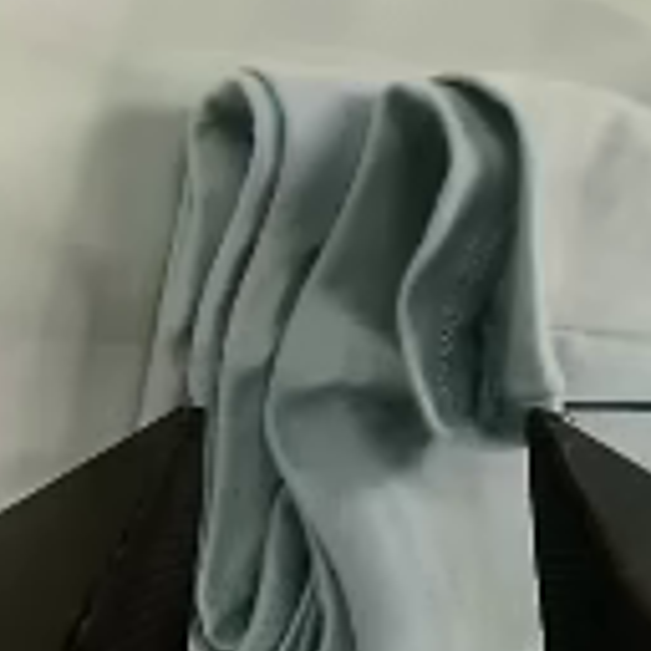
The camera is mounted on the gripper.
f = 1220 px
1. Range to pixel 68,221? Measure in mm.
170
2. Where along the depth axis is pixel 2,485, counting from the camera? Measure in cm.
17.5
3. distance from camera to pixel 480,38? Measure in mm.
205
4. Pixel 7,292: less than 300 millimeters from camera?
yes
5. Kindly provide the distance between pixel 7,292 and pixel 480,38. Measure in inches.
3.6
